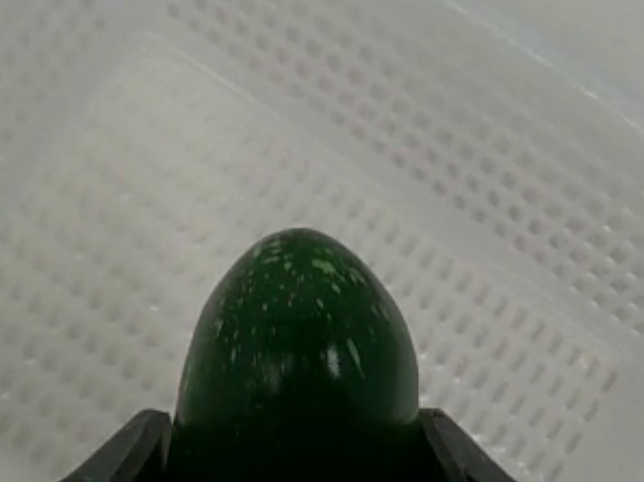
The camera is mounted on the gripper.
### Estimate the true distance between the surface at (330, 324) and the surface at (150, 341). A rough figure will do. Don't use digits.
Twenty-five centimetres

### How far away does the surface at (341, 192) sit from the point where this was shot? A rough figure will do. Don't use digits.
Thirty-eight centimetres

### Tell me: the surface at (478, 265) or the surface at (330, 324), which is nearer the camera?
The surface at (330, 324)

### What distance is the surface at (504, 311) from the camera at? A rough figure will do. Don't use digits.
Thirty-seven centimetres

### Measure how far the surface at (504, 311) and the surface at (341, 192) are from each other. A rough figure will do. Don't use digits.
Nine centimetres

### Compute the depth of the surface at (150, 341) in camera coordinates. A rough figure will do. Don't use digits.
Thirty-six centimetres

### farther from camera: the surface at (371, 341) than the surface at (135, 113)?
Nope

